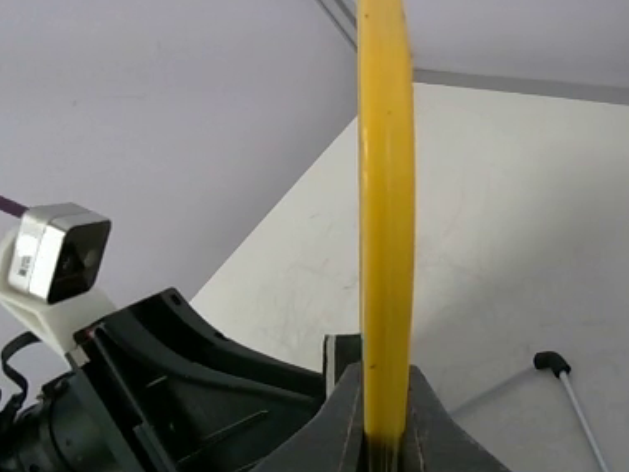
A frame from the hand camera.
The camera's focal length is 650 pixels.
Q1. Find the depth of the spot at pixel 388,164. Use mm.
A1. The camera is 77 millimetres from the spot at pixel 388,164.

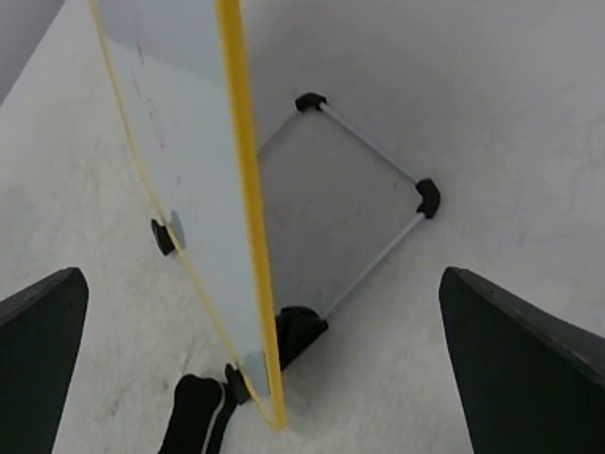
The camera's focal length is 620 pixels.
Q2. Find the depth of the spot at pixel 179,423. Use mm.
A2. The camera is 393 millimetres from the spot at pixel 179,423.

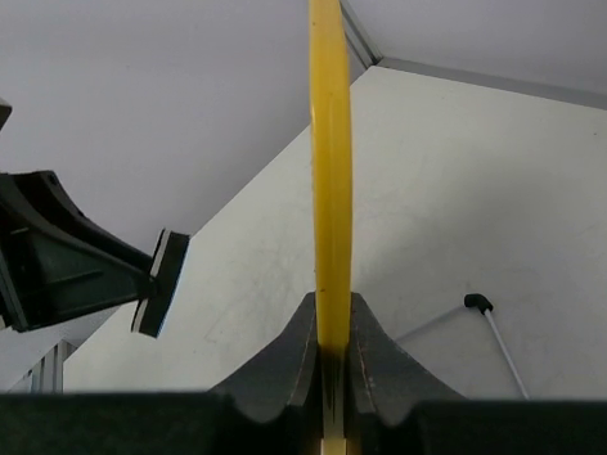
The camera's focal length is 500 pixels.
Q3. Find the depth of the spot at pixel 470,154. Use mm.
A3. The camera is 541 millimetres from the spot at pixel 470,154.

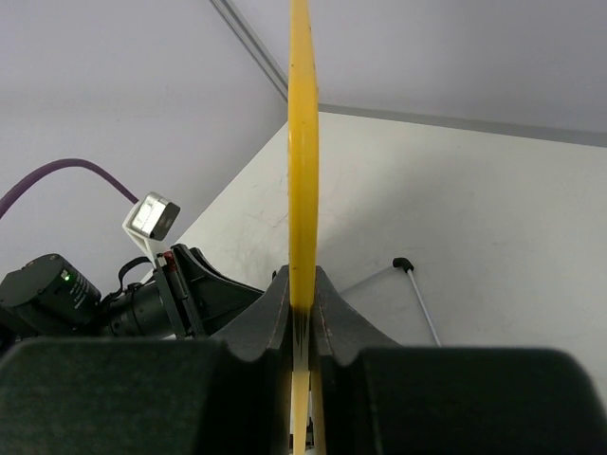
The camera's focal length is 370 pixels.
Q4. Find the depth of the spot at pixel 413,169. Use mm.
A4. The camera is 500 millimetres from the spot at pixel 413,169.

